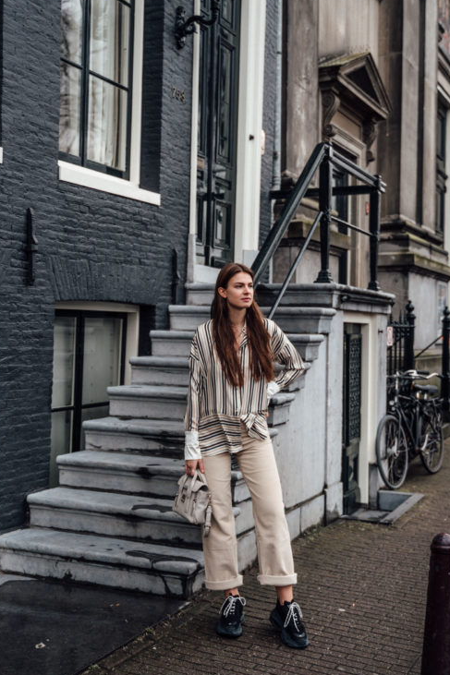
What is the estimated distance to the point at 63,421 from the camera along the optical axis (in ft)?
22.3

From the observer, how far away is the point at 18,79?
592 cm

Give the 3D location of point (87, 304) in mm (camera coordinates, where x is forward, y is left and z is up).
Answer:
(6899, 1161, 280)

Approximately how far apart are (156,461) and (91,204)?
2190 mm

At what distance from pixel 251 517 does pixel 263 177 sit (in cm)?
512

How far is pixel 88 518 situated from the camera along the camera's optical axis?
5636mm

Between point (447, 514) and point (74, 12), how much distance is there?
5.61 m

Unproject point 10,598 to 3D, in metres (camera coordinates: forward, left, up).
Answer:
(5.03, 1.33, -1.62)

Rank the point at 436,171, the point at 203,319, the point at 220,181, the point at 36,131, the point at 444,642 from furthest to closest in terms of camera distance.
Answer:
the point at 436,171, the point at 220,181, the point at 203,319, the point at 36,131, the point at 444,642

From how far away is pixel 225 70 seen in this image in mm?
9201

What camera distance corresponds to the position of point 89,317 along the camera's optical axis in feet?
23.1

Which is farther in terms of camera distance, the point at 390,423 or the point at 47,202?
the point at 390,423

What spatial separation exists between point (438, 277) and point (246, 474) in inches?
493

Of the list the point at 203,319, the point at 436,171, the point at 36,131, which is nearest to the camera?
the point at 36,131

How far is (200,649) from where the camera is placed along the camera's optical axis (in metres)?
4.32

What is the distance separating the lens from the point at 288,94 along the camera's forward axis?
36.7 feet

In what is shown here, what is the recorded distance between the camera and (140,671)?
402 centimetres

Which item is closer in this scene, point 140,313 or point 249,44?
point 140,313

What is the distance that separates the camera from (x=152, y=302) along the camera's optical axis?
7513 millimetres

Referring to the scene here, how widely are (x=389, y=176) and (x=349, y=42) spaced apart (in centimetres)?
279

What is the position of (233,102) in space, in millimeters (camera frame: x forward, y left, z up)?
(9374, -94, 2679)

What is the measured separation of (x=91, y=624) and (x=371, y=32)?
13.1 metres

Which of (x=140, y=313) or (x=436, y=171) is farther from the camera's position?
(x=436, y=171)
